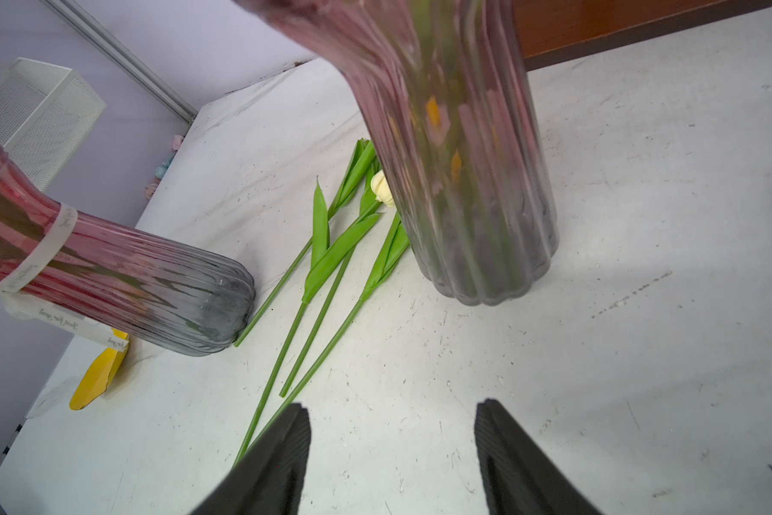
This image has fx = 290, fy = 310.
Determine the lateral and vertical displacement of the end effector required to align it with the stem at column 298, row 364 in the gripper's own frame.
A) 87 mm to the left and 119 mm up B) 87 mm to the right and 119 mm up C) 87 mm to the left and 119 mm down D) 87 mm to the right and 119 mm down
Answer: C
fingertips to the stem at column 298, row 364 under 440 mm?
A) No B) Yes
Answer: B
